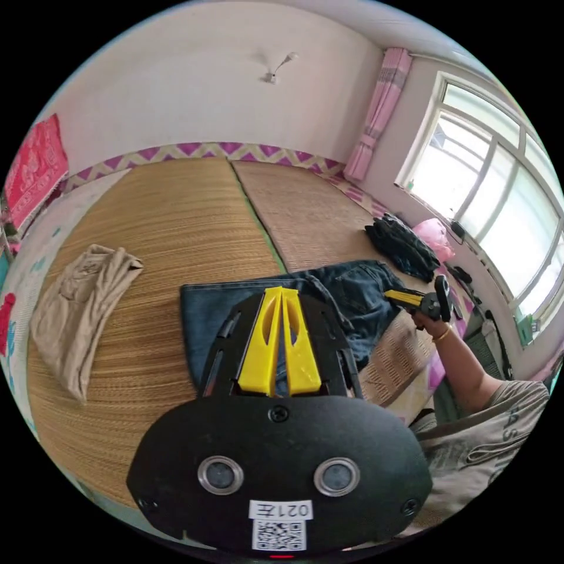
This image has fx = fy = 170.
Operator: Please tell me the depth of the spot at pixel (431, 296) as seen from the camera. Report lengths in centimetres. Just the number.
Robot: 42.7
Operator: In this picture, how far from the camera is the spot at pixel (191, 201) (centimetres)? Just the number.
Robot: 80.5
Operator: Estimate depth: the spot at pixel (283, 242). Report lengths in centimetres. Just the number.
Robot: 72.3
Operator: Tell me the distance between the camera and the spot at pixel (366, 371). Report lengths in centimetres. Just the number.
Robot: 41.3
